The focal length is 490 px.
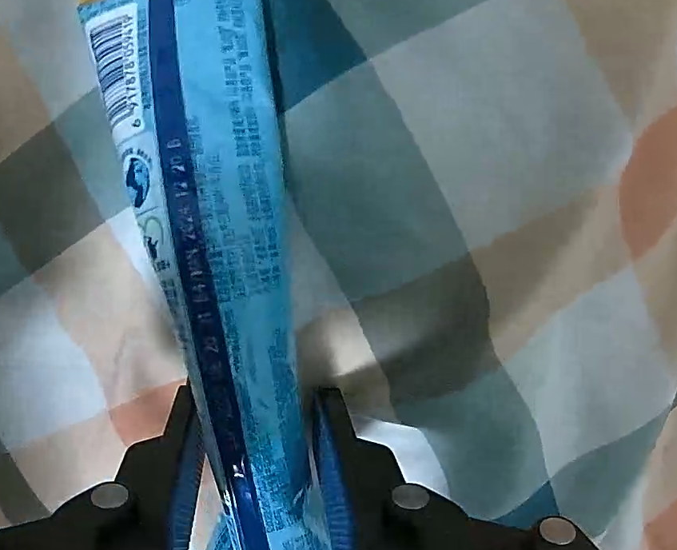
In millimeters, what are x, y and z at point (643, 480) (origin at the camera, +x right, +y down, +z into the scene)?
(76, 48, 95)

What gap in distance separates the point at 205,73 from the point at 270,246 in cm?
3.2

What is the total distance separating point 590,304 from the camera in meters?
0.088

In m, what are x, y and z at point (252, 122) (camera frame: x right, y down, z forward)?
(-0.014, -0.025, 0.078)

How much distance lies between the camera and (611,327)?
87 mm

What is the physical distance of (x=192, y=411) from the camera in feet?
0.307

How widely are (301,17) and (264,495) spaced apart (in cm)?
9.1

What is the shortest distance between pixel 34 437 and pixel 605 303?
0.136 metres

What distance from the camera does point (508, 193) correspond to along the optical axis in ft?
0.273

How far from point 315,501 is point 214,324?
4.6 cm

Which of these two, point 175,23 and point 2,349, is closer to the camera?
point 175,23

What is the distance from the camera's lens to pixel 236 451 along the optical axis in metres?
0.088

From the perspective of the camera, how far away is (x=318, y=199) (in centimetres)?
8.9

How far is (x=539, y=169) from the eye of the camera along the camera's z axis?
0.082 m

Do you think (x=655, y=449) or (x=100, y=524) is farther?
(x=655, y=449)

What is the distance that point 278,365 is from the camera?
0.088m

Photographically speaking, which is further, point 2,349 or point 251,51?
point 2,349

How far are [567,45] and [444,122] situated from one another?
2.9 centimetres

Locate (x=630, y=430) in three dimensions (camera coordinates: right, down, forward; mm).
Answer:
(65, 33, 90)

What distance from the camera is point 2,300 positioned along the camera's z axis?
0.097 metres

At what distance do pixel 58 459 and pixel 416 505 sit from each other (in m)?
0.091
